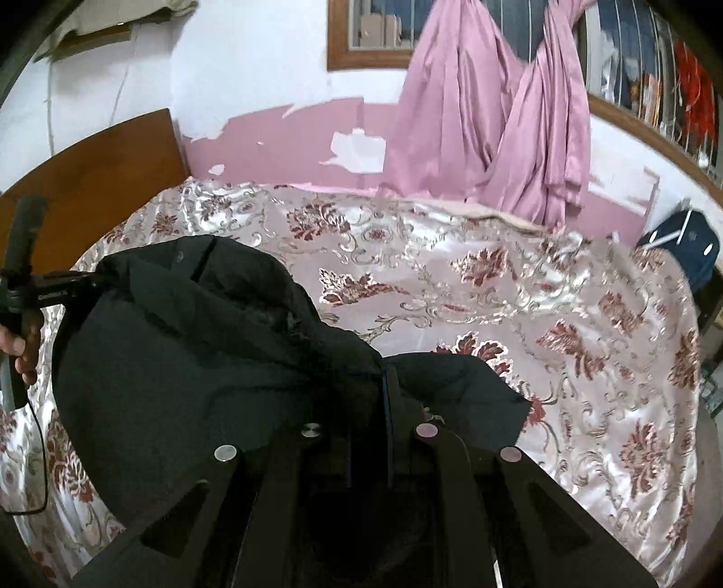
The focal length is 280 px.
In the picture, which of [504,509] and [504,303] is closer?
[504,509]

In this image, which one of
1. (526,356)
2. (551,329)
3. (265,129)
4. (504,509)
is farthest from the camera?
(265,129)

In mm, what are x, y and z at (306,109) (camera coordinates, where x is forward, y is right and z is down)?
(831, -212, -726)

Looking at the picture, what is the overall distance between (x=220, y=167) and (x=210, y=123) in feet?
0.791

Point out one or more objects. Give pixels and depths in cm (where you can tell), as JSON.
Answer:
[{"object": "shiny floral cover", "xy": [565, 308], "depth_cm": 51.0}, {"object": "wooden headboard", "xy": [100, 177]}, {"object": "black garment", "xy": [190, 353]}]

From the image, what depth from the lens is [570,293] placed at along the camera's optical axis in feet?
1.751

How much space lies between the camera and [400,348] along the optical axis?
35.6 cm

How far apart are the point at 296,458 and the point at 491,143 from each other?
88.6 cm

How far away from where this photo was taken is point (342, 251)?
2.088 ft

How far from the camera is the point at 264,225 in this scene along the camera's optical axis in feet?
2.285

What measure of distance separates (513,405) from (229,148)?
136.8cm

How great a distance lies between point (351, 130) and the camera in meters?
0.846

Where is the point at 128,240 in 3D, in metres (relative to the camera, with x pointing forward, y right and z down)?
(0.752, -0.892, -0.243)

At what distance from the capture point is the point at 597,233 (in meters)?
0.701

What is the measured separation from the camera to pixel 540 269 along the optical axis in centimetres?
58.3

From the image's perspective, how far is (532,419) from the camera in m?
0.265

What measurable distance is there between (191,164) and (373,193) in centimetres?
102.4

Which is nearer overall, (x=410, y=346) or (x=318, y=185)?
(x=410, y=346)
